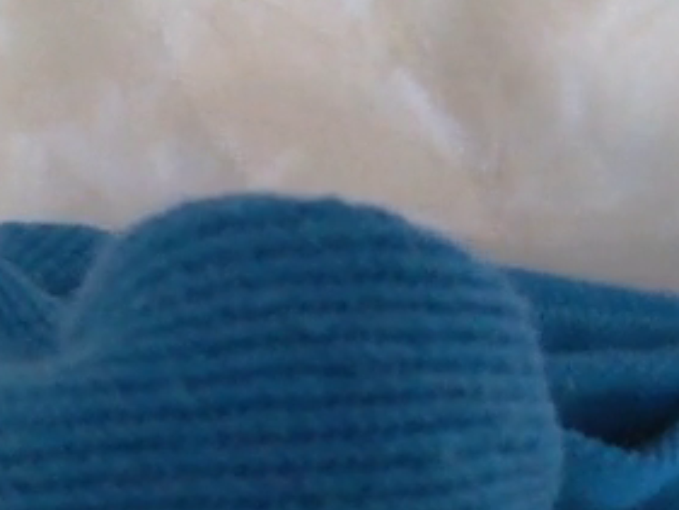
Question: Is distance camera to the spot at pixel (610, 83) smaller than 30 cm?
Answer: yes

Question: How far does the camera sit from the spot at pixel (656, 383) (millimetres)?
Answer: 136

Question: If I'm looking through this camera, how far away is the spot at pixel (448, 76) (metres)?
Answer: 0.128

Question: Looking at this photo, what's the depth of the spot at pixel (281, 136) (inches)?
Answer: 4.8

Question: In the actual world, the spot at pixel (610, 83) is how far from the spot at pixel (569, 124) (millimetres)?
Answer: 8

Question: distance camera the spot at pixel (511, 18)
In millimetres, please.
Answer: 129

